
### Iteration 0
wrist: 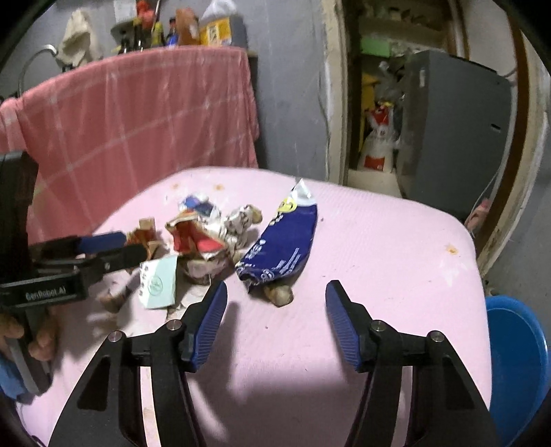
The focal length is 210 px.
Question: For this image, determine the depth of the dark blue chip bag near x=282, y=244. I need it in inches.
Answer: 6.7 in

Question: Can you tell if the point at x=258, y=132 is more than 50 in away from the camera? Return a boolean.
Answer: False

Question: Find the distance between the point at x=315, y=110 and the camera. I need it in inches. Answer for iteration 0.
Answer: 21.1 in

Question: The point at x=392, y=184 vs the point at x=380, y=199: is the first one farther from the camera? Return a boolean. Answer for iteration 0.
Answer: True


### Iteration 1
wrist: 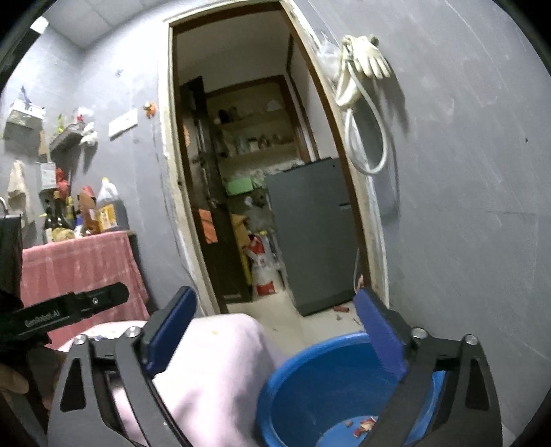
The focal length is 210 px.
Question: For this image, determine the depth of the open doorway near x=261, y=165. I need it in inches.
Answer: 78.9 in

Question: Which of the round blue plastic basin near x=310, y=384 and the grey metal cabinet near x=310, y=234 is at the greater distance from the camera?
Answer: The grey metal cabinet

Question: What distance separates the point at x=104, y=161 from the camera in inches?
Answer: 28.0 in

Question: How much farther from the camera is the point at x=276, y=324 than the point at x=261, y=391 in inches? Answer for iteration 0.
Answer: 1.4 in


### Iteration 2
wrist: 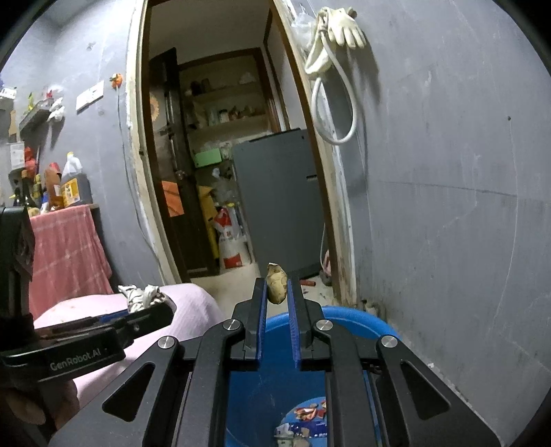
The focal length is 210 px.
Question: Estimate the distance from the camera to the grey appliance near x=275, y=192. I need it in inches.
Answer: 43.1 in


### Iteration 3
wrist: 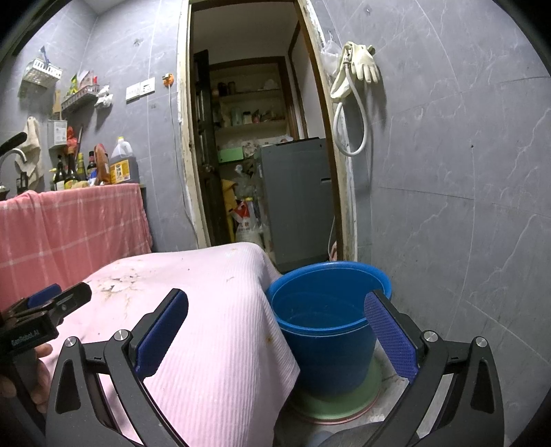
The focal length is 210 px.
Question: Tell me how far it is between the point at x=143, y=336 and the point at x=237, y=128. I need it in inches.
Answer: 88.8 in

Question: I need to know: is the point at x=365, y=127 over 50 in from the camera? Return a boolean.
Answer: False

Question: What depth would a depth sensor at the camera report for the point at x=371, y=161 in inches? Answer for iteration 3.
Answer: 34.7 in

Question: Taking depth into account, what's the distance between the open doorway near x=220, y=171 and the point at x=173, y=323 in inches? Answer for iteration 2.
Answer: 61.2 in

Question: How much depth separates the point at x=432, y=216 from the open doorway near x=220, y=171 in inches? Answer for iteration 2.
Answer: 47.2 in

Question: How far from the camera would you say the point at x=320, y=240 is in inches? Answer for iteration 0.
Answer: 7.0 in

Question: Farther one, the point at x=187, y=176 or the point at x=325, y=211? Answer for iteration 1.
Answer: The point at x=325, y=211

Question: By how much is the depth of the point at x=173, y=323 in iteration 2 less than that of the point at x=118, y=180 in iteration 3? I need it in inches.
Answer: 19.9 in

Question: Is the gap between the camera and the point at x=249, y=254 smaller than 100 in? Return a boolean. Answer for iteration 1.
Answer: True

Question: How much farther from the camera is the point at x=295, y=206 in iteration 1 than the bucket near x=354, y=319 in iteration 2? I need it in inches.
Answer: 32.3 in

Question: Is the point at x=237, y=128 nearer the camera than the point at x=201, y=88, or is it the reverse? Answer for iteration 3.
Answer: The point at x=201, y=88

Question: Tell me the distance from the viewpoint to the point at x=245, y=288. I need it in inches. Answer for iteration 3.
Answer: 11.6 in

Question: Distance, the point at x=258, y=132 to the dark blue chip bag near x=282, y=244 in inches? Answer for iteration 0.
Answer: 20.9 in

